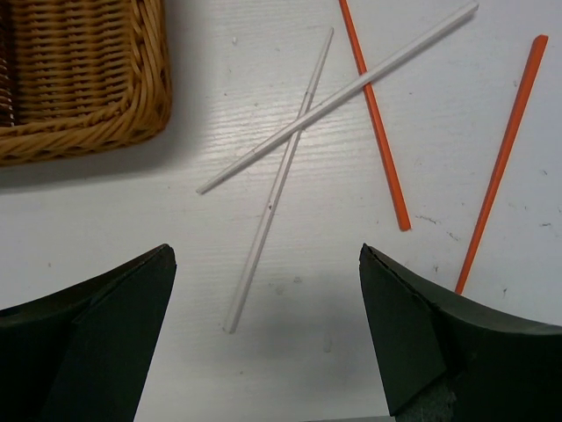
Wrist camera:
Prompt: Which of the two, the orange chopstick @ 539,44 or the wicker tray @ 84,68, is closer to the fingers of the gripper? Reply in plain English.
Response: Should be the wicker tray.

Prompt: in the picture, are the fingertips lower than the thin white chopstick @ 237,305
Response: No.

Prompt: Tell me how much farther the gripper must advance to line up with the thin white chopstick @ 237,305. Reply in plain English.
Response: That'd be 27 mm.

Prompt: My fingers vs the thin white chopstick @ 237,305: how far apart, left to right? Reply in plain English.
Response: Probably 26 mm left.

